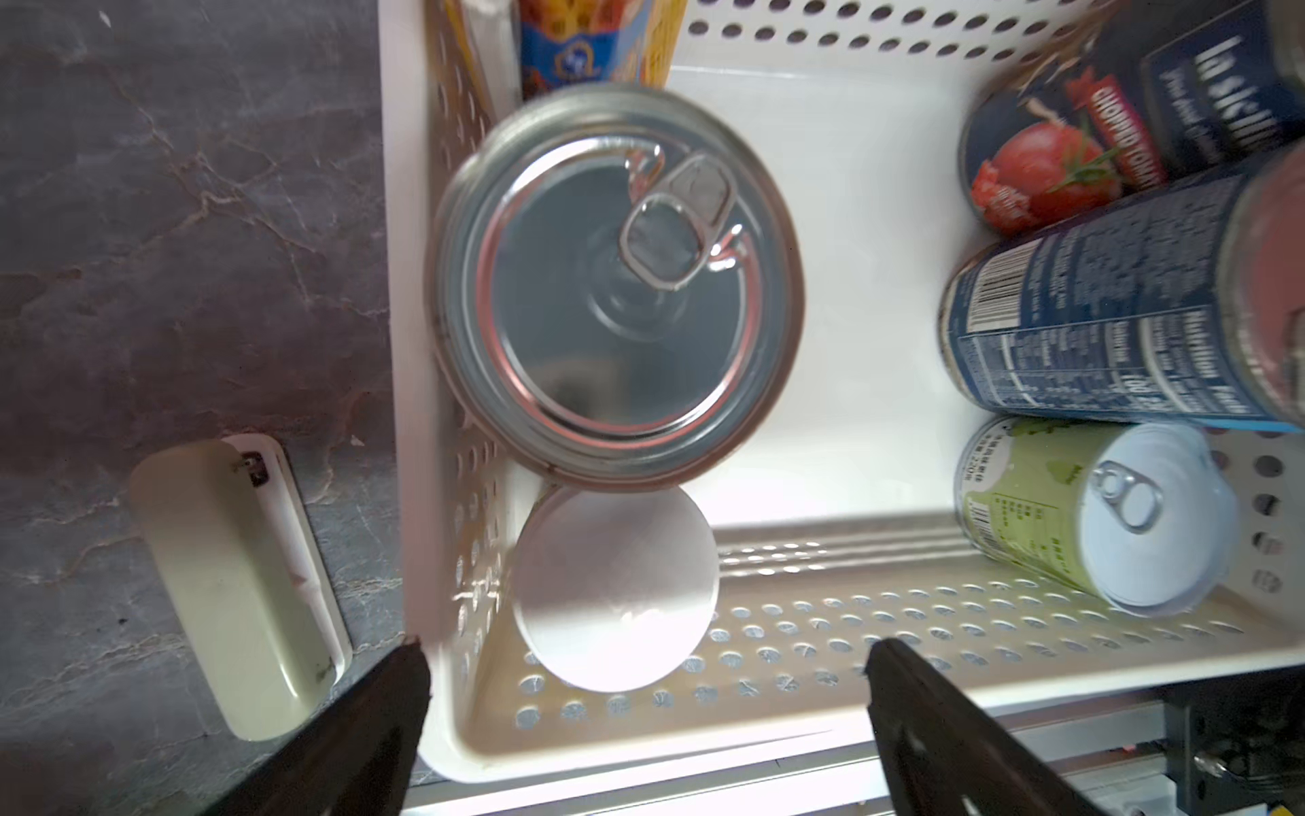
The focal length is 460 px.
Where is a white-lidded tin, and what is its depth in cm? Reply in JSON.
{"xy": [614, 587], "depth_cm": 14.3}
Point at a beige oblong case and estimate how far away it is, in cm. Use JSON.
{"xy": [234, 579], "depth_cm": 16.0}
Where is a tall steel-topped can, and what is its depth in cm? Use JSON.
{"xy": [618, 282], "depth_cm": 10.8}
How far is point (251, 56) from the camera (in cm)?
19.0
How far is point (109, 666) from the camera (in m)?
0.190
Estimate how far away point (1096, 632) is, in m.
0.185
